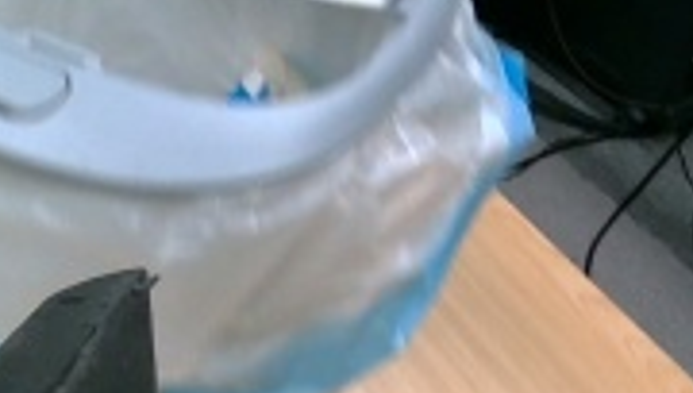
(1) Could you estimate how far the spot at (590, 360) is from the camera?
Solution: 51.2 cm, roughly.
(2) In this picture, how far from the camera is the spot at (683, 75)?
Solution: It's about 169.2 cm away.
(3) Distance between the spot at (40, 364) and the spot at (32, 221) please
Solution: My estimate is 17.1 cm.
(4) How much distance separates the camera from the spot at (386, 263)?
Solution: 27.6 cm from the camera.
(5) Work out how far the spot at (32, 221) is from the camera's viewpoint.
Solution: I'd estimate 23.5 cm.
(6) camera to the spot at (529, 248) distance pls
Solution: 57.8 cm.
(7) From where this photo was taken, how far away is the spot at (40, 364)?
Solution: It's 7.5 cm away.
